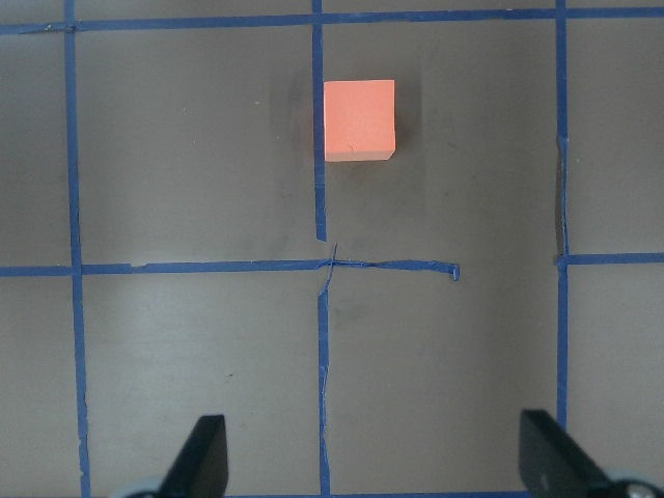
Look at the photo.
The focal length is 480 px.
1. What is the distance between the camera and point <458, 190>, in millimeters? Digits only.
474
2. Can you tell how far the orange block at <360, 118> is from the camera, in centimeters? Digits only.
41.4
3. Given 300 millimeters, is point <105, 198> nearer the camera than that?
no
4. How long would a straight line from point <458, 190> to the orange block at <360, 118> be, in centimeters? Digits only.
12.8
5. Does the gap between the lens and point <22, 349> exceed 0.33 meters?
yes
